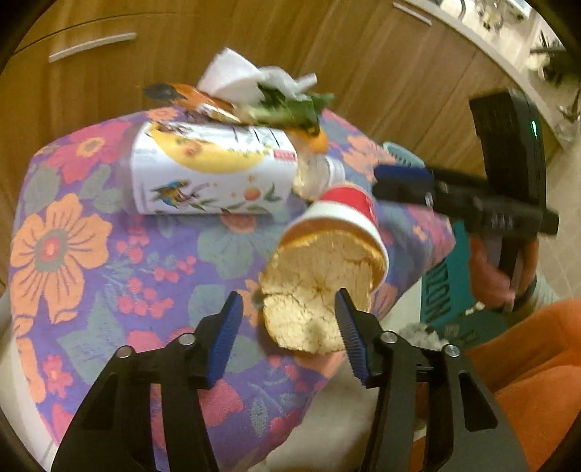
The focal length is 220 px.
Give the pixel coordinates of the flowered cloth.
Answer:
(91, 261)

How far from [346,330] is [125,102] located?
434 mm

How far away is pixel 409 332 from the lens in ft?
1.38

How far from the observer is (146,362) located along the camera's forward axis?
63mm

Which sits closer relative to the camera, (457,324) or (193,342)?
(193,342)

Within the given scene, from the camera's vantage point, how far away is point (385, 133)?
70.6 cm

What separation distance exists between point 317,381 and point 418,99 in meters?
0.84

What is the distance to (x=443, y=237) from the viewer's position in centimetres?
30.2

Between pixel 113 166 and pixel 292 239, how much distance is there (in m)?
0.20

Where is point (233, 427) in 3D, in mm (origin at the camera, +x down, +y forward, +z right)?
(102, 86, -31)

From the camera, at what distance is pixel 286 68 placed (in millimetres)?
609

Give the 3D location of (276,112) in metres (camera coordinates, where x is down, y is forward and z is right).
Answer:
(-0.117, 0.182, -0.012)

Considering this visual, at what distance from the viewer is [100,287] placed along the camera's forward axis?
0.337 feet

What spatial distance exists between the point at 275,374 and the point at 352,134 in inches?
17.20

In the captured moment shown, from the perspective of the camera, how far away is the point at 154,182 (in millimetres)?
114

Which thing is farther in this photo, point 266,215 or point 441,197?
point 266,215

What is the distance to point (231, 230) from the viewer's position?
0.17 metres

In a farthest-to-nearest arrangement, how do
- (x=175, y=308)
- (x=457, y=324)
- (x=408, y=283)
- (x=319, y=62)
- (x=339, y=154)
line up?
(x=319, y=62)
(x=457, y=324)
(x=339, y=154)
(x=408, y=283)
(x=175, y=308)
